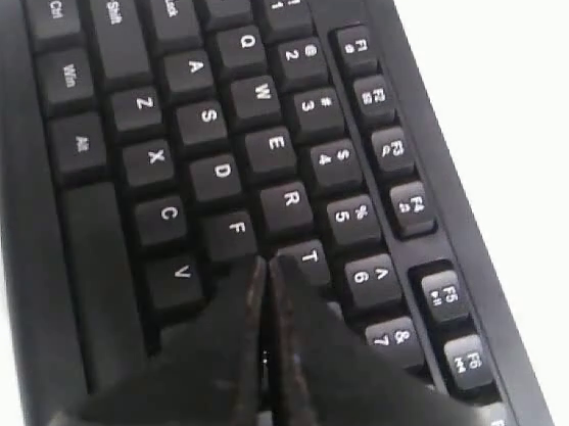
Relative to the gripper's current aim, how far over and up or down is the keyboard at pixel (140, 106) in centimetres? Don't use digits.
Left four centimetres / up four centimetres
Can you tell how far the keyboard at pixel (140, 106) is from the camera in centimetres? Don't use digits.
Sixteen centimetres
